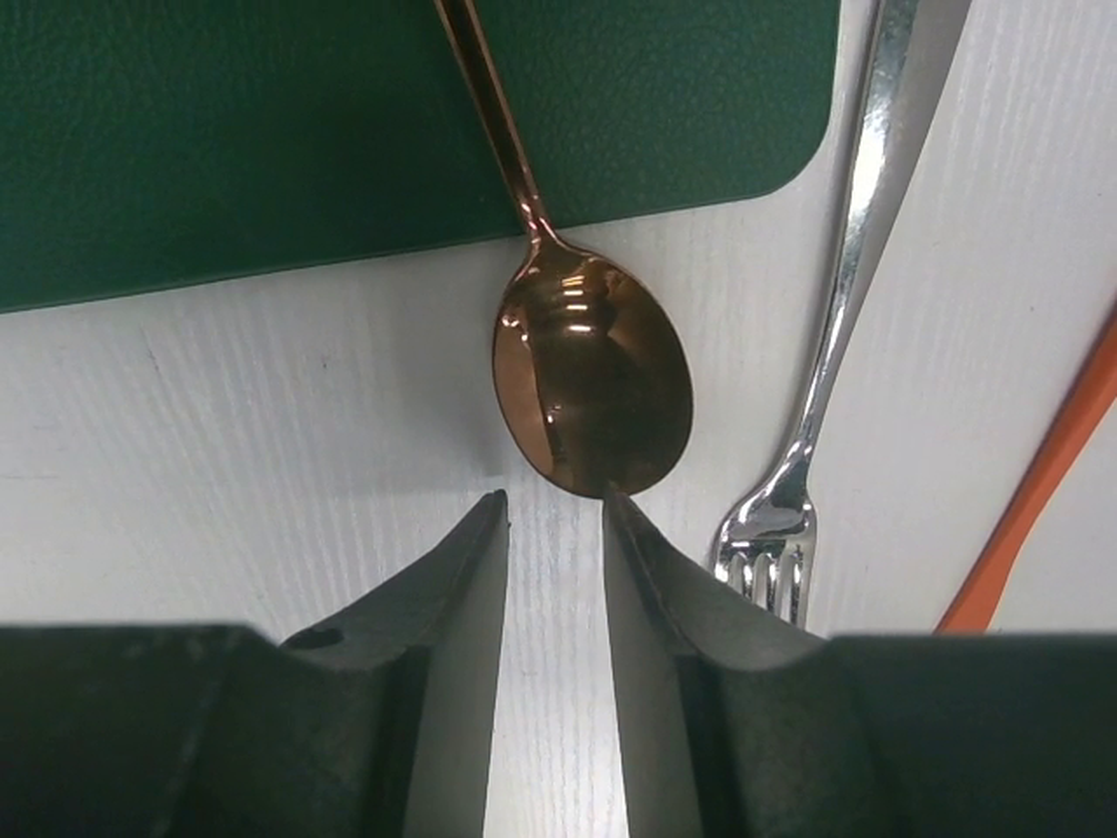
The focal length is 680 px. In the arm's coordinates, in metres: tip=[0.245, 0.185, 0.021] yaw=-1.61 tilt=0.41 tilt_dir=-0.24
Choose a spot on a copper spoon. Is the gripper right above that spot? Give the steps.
Copper spoon: pixel (592, 377)
Spot straight below the gripper: (551, 490)
Offset right in the picture ≈ 0.008 m
Offset up in the picture ≈ 0.030 m
Picture right, in the arm's axes = (cos(yaw), sin(yaw)) = (cos(-1.61), sin(-1.61)) = (-0.039, -0.999)
Picture up, in the arm's axes = (-sin(yaw), cos(yaw)) = (0.999, -0.039)
Move = offset right × picture right + offset up × picture up = 0.008 × (-0.039, -0.999) + 0.030 × (0.999, -0.039) = (0.030, -0.009) m
Goal = tip + move = (0.245, 0.185) + (0.030, -0.009) = (0.275, 0.176) m
Distance to move = √(0.030² + (-0.009)²) = 0.031 m
Lined up (within 0.02 m)? 0.031 ≥ 0.02, so no
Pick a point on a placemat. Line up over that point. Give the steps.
Placemat: pixel (262, 123)
Spot straight below the gripper: (551, 490)
Offset right in the picture ≈ -0.048 m
Offset up in the picture ≈ 0.077 m
Picture right, in the arm's axes = (cos(yaw), sin(yaw)) = (cos(-1.61), sin(-1.61)) = (-0.039, -0.999)
Picture up, in the arm's axes = (-sin(yaw), cos(yaw)) = (0.999, -0.039)
Move = offset right × picture right + offset up × picture up = -0.048 × (-0.039, -0.999) + 0.077 × (0.999, -0.039) = (0.079, 0.045) m
Goal = tip + move = (0.245, 0.185) + (0.079, 0.045) = (0.324, 0.230) m
Distance to move = √(0.079² + 0.045²) = 0.091 m
Lined up before moving (within 0.02 m)? 0.091 ≥ 0.02, so no
